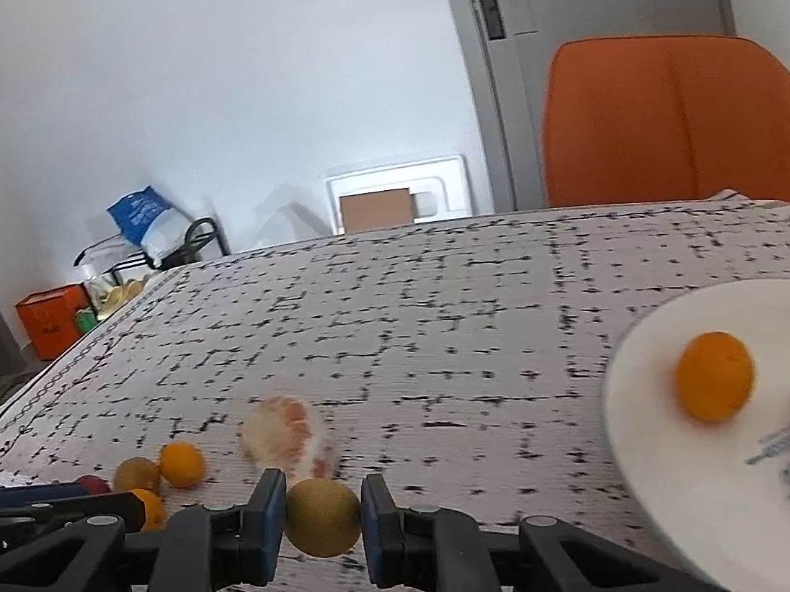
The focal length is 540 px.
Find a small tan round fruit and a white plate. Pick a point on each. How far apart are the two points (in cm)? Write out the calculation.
Small tan round fruit: pixel (321, 521), depth ≈ 12.8 cm
White plate: pixel (718, 489), depth ≈ 16.7 cm
Difference in the image plane ≈ 15.6 cm
Depth difference = 16.7 - 12.8 = 3.9 cm
Total distance = √(difference in the image plane² + depth difference²) = √(15.6² + 3.9²) = 16.1 cm
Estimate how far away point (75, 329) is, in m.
2.33
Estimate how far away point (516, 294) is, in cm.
34.6
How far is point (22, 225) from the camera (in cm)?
229.1
